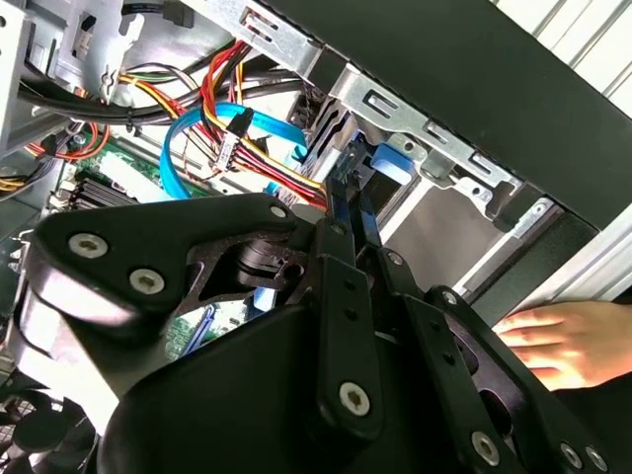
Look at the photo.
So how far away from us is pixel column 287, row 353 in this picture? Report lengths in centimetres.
7.7 centimetres
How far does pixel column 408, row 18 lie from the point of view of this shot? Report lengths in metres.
0.118 metres
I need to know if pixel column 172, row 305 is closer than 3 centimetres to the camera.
no
